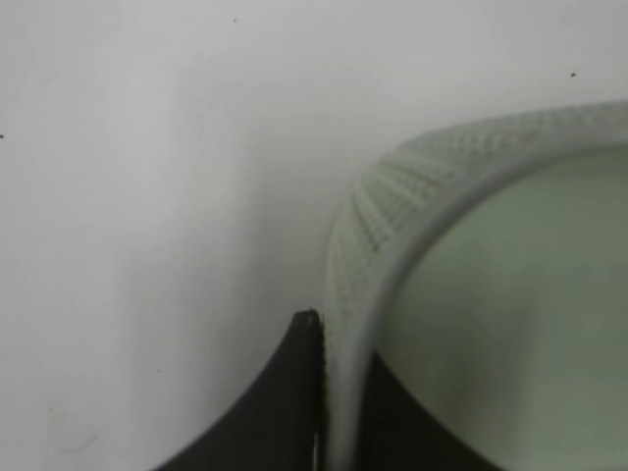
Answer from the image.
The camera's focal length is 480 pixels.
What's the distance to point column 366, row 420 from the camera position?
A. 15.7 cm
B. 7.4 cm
B

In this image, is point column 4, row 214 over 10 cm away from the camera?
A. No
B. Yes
B

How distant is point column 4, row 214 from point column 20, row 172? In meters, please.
0.018 m

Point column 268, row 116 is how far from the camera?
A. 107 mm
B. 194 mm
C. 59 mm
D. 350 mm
B

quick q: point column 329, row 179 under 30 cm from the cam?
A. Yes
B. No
A

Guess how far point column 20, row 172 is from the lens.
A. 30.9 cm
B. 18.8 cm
B

